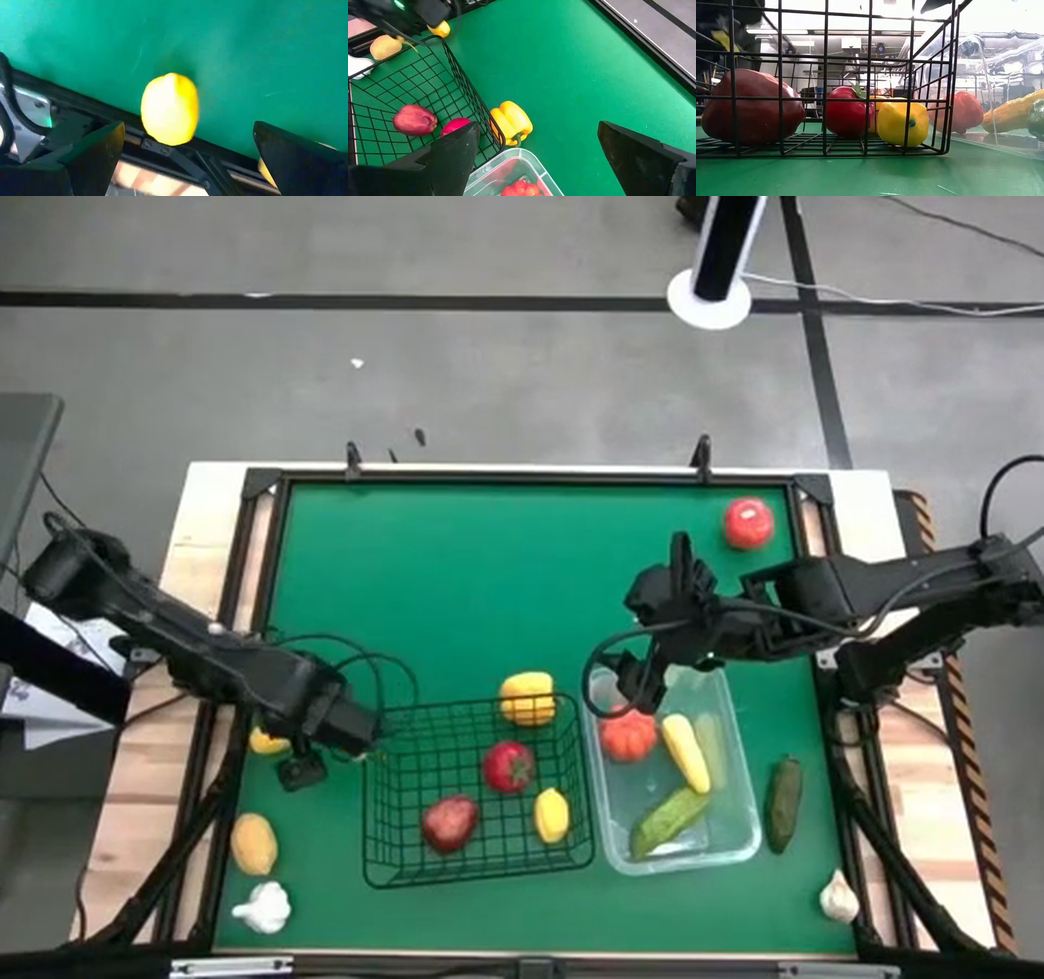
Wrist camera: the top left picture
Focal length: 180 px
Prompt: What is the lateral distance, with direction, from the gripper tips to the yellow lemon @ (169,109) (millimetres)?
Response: About 14 millimetres left.

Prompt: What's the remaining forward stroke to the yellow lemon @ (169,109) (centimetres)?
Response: 2.3 centimetres ahead.

